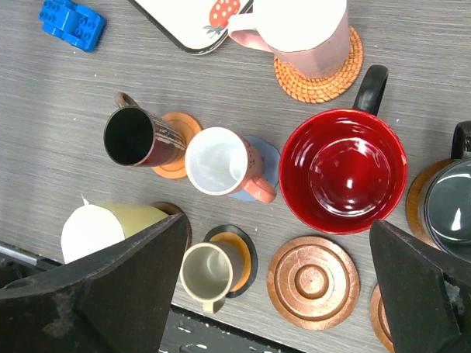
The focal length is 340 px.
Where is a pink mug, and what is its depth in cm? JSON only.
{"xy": [223, 164], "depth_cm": 34.4}
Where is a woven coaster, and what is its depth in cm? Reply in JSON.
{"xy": [313, 91], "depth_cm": 39.9}
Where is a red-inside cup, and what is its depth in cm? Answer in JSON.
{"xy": [342, 159], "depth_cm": 37.1}
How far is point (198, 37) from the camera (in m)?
0.44
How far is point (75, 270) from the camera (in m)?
0.09
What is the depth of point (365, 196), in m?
0.37
